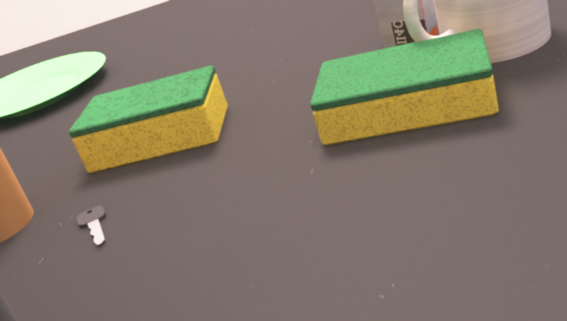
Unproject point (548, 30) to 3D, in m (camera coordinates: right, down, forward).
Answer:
(0.194, -0.095, 0.511)

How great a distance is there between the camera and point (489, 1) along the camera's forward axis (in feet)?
1.58

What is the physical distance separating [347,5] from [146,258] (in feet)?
1.39

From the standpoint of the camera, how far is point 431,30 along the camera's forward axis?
0.56m

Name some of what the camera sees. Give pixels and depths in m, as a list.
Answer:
- sponge (150, 120): 0.511 m
- key (93, 223): 0.455 m
- plate (45, 83): 0.792 m

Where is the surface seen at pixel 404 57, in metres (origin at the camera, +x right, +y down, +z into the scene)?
(0.082, -0.069, 0.473)

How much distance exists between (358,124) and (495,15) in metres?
0.13

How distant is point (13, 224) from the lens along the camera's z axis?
480 mm

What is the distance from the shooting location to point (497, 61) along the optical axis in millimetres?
503

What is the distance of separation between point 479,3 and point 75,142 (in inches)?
12.16

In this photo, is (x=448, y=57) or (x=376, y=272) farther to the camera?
(x=448, y=57)

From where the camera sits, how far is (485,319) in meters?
0.28

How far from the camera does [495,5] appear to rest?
19.03 inches

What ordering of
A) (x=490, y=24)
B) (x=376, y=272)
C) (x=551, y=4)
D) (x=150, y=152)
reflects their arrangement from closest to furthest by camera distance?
(x=376, y=272), (x=490, y=24), (x=150, y=152), (x=551, y=4)

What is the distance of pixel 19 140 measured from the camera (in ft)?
2.14

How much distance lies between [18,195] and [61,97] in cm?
26.6

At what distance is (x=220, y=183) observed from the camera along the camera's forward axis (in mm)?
459

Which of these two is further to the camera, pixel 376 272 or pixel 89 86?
pixel 89 86
